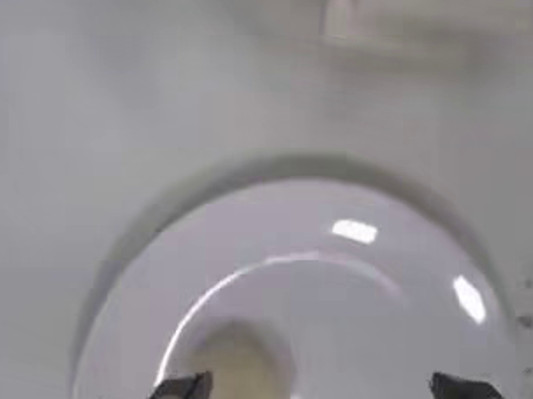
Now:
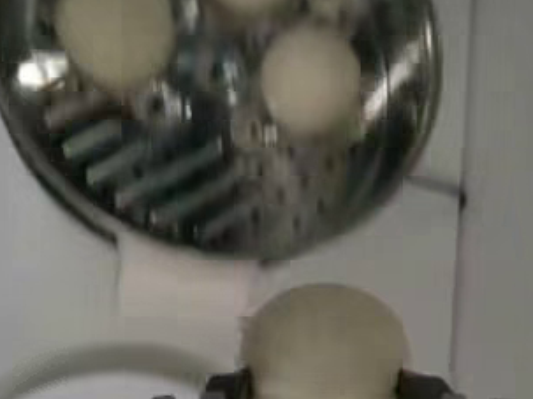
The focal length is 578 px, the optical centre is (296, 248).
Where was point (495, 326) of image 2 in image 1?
out of view
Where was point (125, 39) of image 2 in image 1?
out of view
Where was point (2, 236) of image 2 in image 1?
[154, 31]
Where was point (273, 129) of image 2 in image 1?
out of view
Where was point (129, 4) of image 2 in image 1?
out of view
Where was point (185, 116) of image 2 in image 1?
out of view
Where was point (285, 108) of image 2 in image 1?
out of view
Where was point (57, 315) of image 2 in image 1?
[224, 125]
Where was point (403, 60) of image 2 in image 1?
out of view
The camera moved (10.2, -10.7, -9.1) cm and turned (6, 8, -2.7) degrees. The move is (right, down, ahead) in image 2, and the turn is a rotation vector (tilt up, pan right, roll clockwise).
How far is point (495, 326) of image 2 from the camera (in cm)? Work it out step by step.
Same point in image 1: out of view, so can't triangulate
Depth ~ 56.1 cm
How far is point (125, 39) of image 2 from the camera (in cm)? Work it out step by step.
Same point in image 1: out of view, so can't triangulate
Depth ~ 36.9 cm
